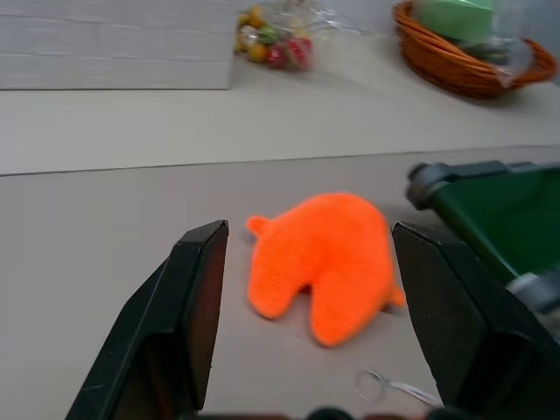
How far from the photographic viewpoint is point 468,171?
0.26 m

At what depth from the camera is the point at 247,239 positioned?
245mm

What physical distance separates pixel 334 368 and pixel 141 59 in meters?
0.32

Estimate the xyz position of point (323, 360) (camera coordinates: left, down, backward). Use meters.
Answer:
(-0.025, 0.085, -0.196)

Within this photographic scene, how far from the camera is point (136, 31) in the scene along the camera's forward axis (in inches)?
12.49

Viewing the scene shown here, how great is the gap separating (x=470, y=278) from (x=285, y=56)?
1.427 ft

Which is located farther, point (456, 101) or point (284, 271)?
point (456, 101)

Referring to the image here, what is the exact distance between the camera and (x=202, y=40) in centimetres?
34.4

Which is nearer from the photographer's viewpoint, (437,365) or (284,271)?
(437,365)

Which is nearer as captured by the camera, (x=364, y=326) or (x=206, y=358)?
(x=206, y=358)

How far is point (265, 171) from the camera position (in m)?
0.31

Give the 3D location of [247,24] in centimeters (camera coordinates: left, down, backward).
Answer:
(4.2, -24.7, -44.9)

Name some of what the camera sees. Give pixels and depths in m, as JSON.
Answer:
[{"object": "plain orange plush", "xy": [328, 262], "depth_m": 0.210}]

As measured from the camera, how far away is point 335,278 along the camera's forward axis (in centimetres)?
20.7

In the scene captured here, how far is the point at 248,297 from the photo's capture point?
0.21m

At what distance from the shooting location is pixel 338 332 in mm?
198

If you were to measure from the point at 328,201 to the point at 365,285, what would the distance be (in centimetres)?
6.1

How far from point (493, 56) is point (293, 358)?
53.0 cm
